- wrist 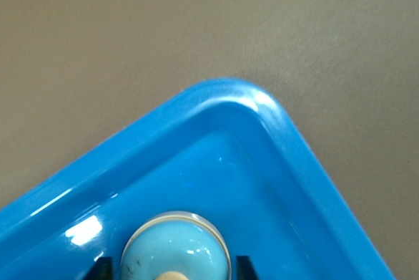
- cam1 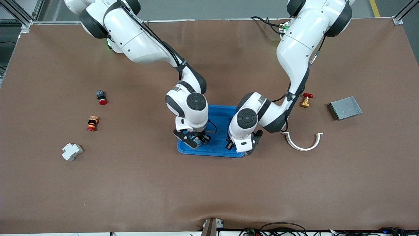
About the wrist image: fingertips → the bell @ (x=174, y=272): 0.034 metres.
